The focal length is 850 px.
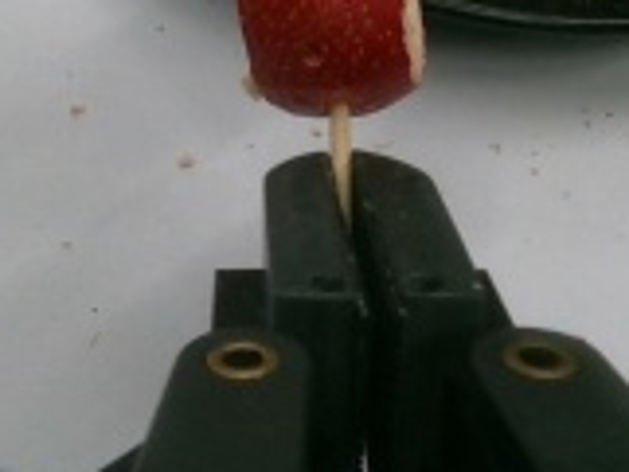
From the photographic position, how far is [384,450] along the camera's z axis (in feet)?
0.27

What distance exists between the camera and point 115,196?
15.3 cm

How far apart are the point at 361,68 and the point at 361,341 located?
0.03m

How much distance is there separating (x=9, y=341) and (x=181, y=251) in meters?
0.03

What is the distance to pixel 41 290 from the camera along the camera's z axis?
0.461 ft

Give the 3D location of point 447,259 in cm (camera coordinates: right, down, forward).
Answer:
(1.2, 0.2, 8.3)

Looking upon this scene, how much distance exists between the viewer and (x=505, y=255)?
16.2cm

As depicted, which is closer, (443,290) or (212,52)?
(443,290)

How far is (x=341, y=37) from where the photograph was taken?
0.276ft

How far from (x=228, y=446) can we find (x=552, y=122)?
13.8 cm

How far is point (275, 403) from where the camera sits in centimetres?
6.7

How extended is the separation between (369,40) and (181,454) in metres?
0.04

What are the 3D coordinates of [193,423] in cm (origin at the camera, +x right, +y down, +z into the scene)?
(-0.9, 1.4, 6.5)

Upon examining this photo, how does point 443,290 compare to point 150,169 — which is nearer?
point 443,290

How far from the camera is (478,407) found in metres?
0.07

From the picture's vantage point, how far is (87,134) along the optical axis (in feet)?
0.52

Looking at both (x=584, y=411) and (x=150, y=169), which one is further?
(x=150, y=169)

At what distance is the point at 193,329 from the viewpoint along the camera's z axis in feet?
0.47

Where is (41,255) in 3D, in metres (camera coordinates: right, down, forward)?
(-0.047, 0.003, 0.144)

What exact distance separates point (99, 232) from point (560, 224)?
0.287 ft
